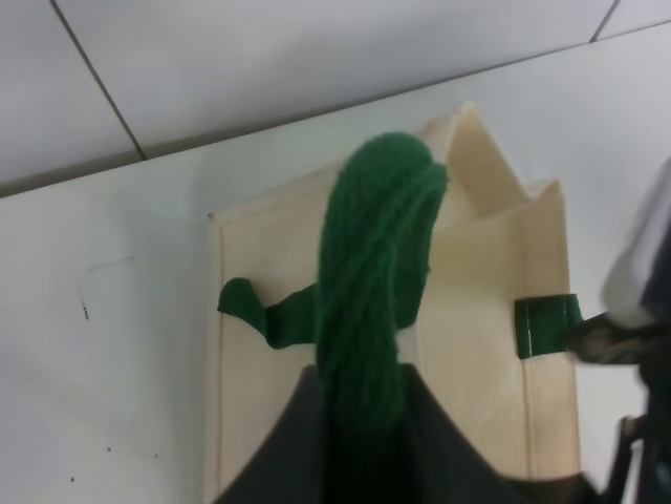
Which object has the greater depth, point <479, 77> or point <229, 471>?
1) point <229, 471> 2) point <479, 77>
=> 2)
What's the depth to point <29, 485>?
1) 44 cm 2) 69 cm
=> 1)
Depth reading at point <649, 119>?
1) 89 cm 2) 55 cm
=> 2)
Can you estimate how far point <479, 77> is from point <136, 96>?
1) 28 cm 2) 47 cm 3) 132 cm 4) 79 cm
=> 1)
At what distance from the camera does point <244, 169> appear?
1) 21 cm 2) 52 cm 3) 33 cm 4) 13 cm
=> 2)
Is distance camera to point <136, 96> smaller than 100 cm?
1) Yes 2) No
=> 1)
